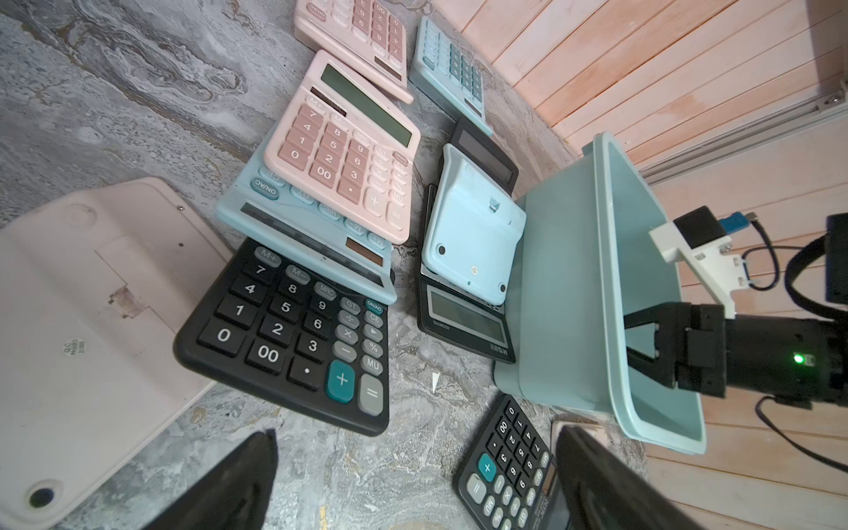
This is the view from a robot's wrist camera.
In the camera view, which side of the blue calculator at pixel [263, 206], left or right, faces toward the gripper? right
Which direction, left or right, in the camera's frame, would you tell someone to slide the gripper so it sits level with the pink calculator at pixel [342, 144] side to side? left
If the blue calculator at pixel [263, 206] had to be moved to sit on the centre marker, should it go left or right? right
To grab the pink calculator at pixel [342, 144], should the operator jog the gripper to the right or left, as seen in the camera image? left
